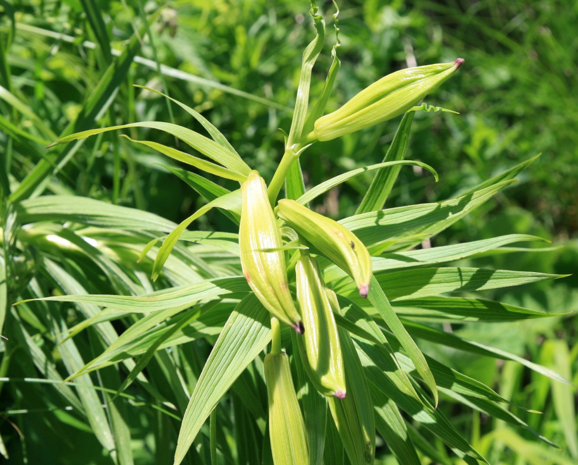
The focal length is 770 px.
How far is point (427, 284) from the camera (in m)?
0.34
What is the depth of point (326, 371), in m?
0.27
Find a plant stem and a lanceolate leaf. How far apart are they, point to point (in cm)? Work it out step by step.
Plant stem: pixel (280, 175), depth ~ 30.7 cm
Lanceolate leaf: pixel (159, 299), depth ~ 31.3 cm
Gap across the image ~ 7.1 cm
Depth gap = 31.3 - 30.7 = 0.6 cm
Straight-line distance = sqrt(gap across the image**2 + depth gap**2) = sqrt(7.1**2 + 0.6**2) = 7.1 cm
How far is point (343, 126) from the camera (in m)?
0.30
